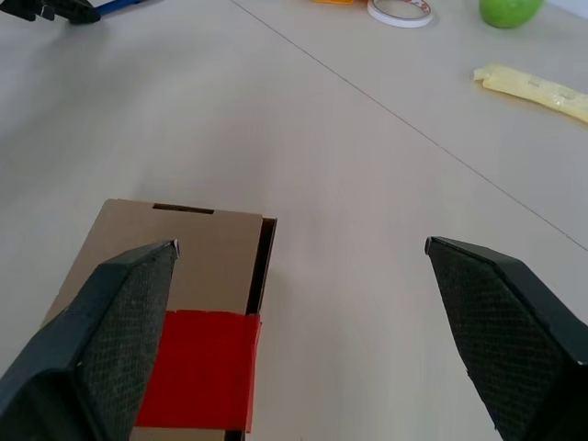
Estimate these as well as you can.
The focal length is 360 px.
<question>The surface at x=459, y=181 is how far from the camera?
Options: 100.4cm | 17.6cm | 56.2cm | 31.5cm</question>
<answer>31.5cm</answer>
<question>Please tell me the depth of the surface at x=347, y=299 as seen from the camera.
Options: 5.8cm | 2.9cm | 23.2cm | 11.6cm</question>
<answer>23.2cm</answer>
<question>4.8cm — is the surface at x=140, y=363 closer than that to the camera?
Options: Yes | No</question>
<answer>No</answer>
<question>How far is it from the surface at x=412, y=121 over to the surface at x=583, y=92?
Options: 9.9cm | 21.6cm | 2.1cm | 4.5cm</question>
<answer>21.6cm</answer>
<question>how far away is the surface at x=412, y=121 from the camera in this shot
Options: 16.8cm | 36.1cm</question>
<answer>36.1cm</answer>
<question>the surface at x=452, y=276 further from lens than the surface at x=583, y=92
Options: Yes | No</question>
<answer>No</answer>
